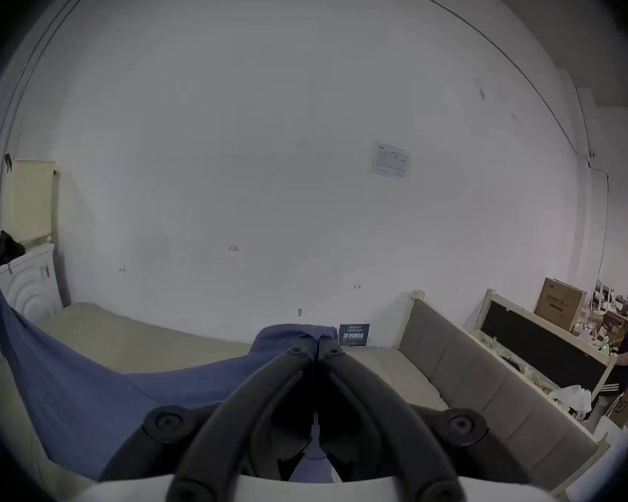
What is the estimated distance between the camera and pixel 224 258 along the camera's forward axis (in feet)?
2.923

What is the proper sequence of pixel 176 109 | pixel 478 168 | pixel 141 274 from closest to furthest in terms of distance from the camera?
pixel 176 109
pixel 141 274
pixel 478 168

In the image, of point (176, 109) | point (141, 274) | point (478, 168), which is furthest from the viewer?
point (478, 168)

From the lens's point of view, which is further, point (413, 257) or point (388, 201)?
point (413, 257)

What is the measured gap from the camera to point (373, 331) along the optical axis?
3.615 ft

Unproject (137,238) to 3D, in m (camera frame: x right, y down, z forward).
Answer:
(-0.868, -0.057, 0.794)

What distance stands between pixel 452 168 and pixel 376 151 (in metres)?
0.498

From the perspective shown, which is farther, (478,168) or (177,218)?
(478,168)

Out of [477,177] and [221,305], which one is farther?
[477,177]

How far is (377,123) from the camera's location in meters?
0.860

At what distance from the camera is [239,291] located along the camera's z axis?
932 mm

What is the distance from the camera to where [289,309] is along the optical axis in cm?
99.3

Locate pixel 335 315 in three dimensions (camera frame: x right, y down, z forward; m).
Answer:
(0.110, 0.332, 1.040)

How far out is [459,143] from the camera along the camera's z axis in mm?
939

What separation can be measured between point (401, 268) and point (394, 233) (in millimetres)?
194

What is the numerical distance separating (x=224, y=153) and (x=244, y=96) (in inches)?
11.11

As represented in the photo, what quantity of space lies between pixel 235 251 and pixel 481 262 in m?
1.532

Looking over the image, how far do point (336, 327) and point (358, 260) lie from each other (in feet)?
1.236

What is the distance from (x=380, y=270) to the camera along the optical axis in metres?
1.025

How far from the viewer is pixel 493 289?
1242 mm

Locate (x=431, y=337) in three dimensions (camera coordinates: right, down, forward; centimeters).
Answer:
(54.1, 40.3, 81.9)

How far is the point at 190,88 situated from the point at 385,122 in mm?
968

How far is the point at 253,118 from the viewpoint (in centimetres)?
77.5
